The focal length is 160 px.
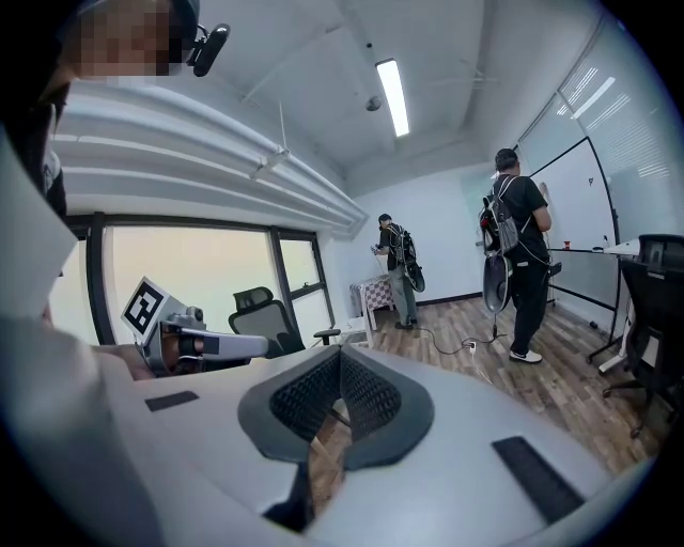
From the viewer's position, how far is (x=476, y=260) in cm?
250.2

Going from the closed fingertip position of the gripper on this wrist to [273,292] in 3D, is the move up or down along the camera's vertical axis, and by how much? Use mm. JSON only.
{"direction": "down", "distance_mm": 219}

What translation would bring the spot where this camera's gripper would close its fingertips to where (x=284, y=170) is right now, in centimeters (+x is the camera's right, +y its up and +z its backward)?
(-47.8, 89.4, -109.9)

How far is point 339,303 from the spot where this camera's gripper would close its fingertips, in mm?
2615

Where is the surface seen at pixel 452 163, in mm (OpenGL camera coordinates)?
(2169, 2065, -2462)

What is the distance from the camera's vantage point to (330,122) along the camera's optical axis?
6.619ft

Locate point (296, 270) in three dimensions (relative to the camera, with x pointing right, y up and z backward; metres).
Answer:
(-0.636, -0.023, -2.211)

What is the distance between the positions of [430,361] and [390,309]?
75.28 inches

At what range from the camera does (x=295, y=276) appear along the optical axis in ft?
7.109

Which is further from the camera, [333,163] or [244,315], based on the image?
[333,163]

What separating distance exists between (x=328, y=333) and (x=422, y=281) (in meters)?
1.576

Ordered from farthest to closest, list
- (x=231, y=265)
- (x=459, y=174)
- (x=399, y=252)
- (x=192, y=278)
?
(x=459, y=174) → (x=399, y=252) → (x=231, y=265) → (x=192, y=278)

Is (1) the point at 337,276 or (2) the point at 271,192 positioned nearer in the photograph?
(2) the point at 271,192

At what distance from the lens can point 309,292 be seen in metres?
2.321

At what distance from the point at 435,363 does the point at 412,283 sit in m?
1.079

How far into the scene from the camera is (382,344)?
2003 mm

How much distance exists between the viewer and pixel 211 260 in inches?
47.92

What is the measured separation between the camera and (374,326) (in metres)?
2.536

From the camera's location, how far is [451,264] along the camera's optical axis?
2.722 m

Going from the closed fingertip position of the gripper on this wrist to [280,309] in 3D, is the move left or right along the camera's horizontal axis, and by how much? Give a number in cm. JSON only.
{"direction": "left", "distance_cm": 53.4}

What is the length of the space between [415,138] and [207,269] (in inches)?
164.27

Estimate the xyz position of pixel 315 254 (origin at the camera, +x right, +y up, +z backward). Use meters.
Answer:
(-0.438, 0.242, -2.672)

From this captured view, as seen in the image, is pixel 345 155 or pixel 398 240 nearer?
pixel 398 240

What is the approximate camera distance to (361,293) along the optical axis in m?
1.856

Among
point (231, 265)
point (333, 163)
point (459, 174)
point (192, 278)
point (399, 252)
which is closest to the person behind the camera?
point (192, 278)

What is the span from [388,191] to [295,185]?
2303 millimetres

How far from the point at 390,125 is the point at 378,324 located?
11.434 feet
